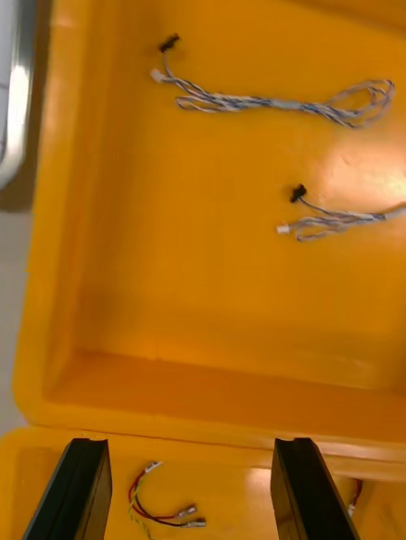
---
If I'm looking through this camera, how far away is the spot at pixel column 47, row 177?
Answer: 18.2 cm.
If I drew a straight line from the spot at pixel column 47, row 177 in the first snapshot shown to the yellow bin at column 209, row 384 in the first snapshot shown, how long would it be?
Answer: 17.9 cm.
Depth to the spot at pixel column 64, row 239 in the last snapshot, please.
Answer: 19.7 cm.
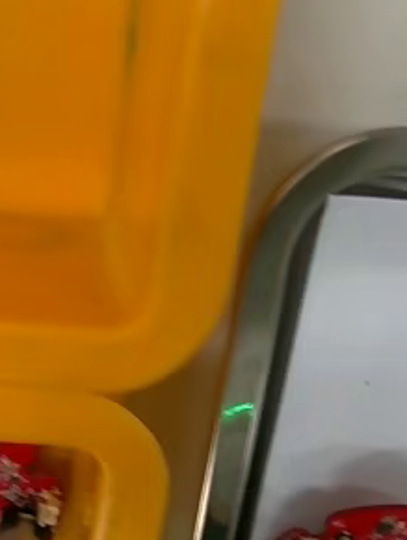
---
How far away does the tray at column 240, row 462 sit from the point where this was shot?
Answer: 22.1 cm.
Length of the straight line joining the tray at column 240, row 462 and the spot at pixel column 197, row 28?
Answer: 13.4 cm.
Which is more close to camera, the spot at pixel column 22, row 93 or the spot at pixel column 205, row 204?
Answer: The spot at pixel column 205, row 204.
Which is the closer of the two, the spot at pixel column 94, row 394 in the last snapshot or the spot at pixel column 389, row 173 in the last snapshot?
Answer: The spot at pixel column 94, row 394 in the last snapshot.
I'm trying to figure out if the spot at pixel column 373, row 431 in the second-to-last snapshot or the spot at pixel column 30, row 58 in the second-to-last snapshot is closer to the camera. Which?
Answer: The spot at pixel column 30, row 58 in the second-to-last snapshot.
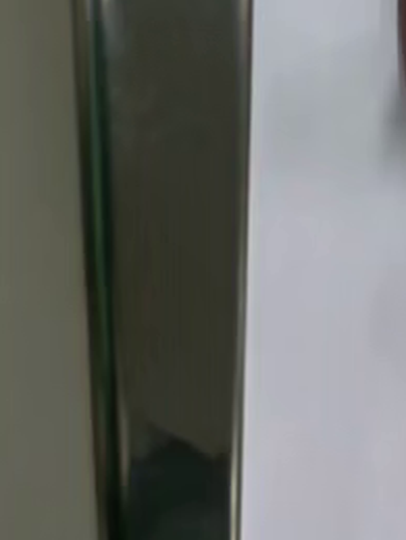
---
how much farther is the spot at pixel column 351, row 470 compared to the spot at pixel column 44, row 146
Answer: 2.5 cm.
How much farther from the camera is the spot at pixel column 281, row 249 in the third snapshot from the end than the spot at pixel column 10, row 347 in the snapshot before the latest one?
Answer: 12.3 cm.
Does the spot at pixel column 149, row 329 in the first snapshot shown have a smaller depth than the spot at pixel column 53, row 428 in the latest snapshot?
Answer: Nope.
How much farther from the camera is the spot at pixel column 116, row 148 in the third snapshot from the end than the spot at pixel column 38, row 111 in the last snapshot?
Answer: 14.3 cm.
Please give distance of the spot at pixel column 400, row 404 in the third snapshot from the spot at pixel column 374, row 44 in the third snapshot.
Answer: 5.2 cm.
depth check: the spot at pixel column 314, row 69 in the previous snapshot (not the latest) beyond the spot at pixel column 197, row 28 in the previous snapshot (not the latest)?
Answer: Yep.
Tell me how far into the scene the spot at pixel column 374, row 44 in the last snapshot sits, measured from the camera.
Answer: 11.4 cm.
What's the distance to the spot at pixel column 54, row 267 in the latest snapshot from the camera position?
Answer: 10.6 cm.
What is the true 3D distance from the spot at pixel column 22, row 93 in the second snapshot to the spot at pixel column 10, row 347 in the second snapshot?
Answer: 7.9 cm.
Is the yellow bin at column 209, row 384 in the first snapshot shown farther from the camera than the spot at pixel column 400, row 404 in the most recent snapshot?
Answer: Yep.
